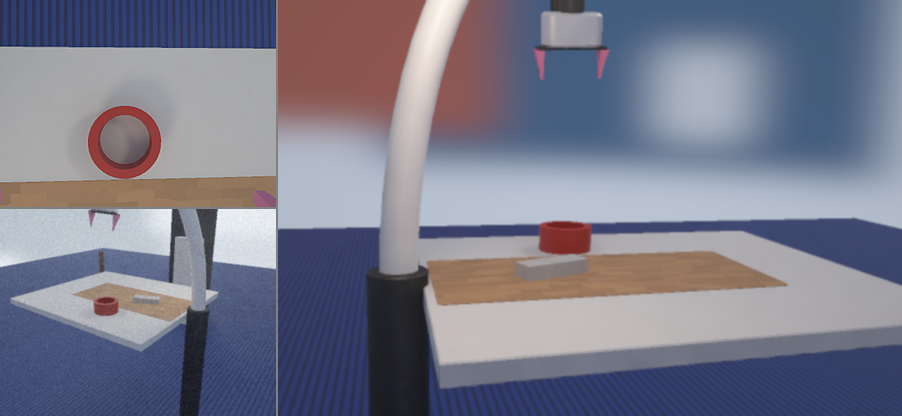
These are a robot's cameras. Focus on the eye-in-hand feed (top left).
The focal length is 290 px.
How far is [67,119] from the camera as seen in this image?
0.45 m

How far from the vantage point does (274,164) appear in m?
0.46

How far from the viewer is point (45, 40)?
1163 millimetres

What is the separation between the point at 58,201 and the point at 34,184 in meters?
0.04

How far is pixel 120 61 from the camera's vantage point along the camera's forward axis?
455 millimetres

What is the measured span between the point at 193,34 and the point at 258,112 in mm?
788

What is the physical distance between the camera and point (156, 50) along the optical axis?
45.8 cm

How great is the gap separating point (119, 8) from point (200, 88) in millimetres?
826

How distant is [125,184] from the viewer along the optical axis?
445mm

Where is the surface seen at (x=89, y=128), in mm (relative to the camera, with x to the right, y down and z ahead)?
(-74, 38, 448)

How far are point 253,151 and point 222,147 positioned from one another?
50 millimetres

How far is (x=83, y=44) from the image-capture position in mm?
1169

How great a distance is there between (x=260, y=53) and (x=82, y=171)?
1.111 ft

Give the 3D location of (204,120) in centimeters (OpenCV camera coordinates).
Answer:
(10.5, 2.7, 45.6)

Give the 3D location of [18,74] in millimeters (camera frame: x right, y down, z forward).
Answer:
(-181, -43, 448)

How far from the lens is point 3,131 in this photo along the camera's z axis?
443 millimetres

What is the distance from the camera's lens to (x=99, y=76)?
453 millimetres
